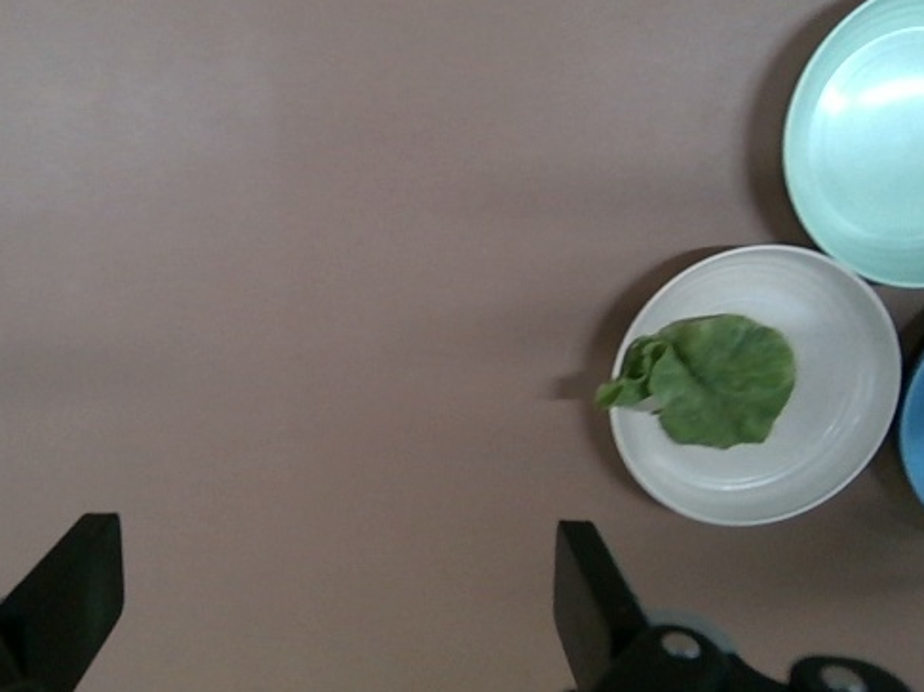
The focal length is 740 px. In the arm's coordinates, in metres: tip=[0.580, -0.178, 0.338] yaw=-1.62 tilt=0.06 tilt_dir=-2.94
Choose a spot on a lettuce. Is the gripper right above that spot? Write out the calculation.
Lettuce: at (708, 377)
Where the gripper would land: (363, 294)
Error right in the image ≈ 0.232 m
Error up in the image ≈ -0.059 m
Image right, in the arm's axes = (cos(yaw), sin(yaw)) = (cos(-1.62), sin(-1.62)) = (-0.049, -0.999)
Image up, in the arm's axes = (-sin(yaw), cos(yaw)) = (0.999, -0.049)
Move = error right * image right + error up * image up = 0.232 * (-0.049, -0.999) + (-0.059) * (0.999, -0.049) = (-0.070, -0.229) m
Goal = tip + move = (0.580, -0.178) + (-0.070, -0.229) = (0.510, -0.407) m
Distance to move = sqrt((-0.070)^2 + (-0.229)^2) = 0.239 m
Lined up (within 0.02 m)? 0.239 >= 0.02, so no
